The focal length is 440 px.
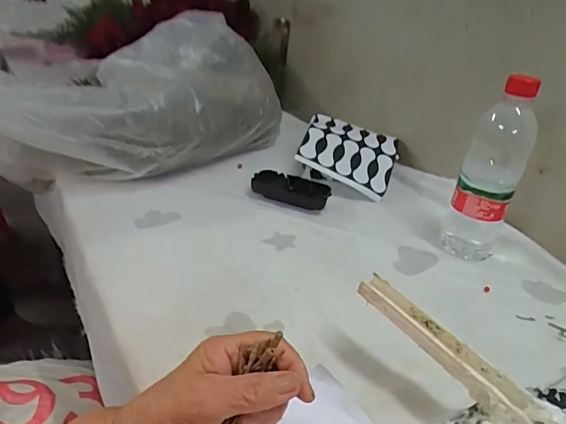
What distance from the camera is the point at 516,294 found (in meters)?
0.496

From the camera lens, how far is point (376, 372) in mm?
380

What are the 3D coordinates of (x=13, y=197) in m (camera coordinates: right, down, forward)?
(-0.877, -0.048, 1.422)

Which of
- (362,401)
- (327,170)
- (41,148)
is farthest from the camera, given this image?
(327,170)

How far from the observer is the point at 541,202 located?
0.589 metres

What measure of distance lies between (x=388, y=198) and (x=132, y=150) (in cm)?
37.1

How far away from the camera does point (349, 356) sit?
0.390 meters

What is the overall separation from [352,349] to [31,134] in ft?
1.418

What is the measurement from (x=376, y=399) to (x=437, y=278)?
0.197 metres

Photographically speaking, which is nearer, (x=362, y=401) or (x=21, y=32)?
(x=362, y=401)

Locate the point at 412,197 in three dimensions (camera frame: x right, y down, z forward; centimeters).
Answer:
(19.8, -2.3, 66.8)

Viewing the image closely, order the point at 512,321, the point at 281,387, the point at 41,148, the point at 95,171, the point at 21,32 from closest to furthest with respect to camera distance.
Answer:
the point at 281,387 < the point at 512,321 < the point at 41,148 < the point at 95,171 < the point at 21,32

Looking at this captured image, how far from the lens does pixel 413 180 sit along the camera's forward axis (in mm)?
710

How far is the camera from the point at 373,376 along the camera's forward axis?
1.238 feet

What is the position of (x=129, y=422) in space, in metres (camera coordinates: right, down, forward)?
(-0.097, 0.132, 0.274)

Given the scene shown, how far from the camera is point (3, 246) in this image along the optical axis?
4.882ft

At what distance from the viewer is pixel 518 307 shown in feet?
1.564

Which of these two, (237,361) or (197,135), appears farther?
(197,135)

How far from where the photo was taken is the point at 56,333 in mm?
1203

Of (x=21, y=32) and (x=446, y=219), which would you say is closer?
(x=446, y=219)

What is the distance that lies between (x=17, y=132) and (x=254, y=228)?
29.8cm

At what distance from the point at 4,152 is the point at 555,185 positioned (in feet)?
2.333

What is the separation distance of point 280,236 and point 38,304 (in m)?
0.985
